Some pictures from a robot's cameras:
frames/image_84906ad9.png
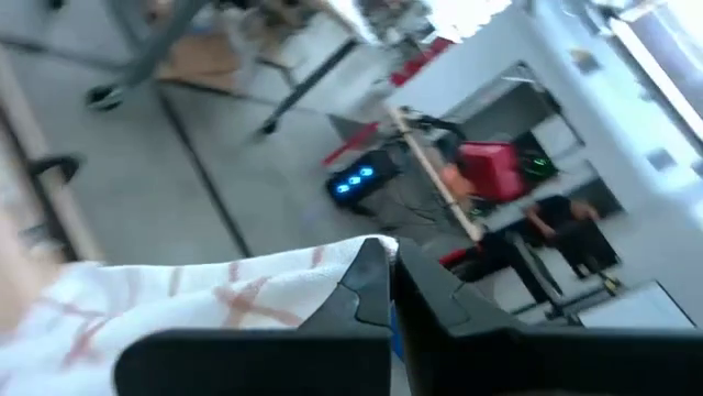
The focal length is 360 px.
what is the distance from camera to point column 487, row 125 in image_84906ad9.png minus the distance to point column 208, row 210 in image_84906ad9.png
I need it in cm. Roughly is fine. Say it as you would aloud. one hundred eighty-six centimetres
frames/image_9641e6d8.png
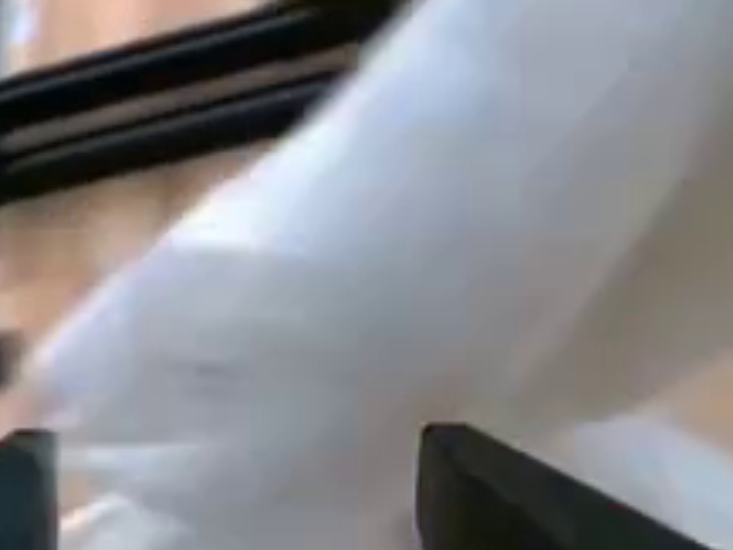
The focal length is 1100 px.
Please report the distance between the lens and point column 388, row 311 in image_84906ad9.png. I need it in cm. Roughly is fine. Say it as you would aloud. six centimetres
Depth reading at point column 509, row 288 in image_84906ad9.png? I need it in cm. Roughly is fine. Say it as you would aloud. three hundred sixty-six centimetres
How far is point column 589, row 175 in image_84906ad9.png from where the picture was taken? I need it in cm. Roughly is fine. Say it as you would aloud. three hundred forty centimetres
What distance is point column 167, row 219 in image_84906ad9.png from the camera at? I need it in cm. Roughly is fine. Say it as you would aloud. one hundred fifty-eight centimetres
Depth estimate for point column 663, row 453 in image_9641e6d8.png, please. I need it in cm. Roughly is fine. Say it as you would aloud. thirty-five centimetres
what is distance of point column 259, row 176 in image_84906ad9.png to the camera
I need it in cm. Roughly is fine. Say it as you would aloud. two hundred thirty centimetres
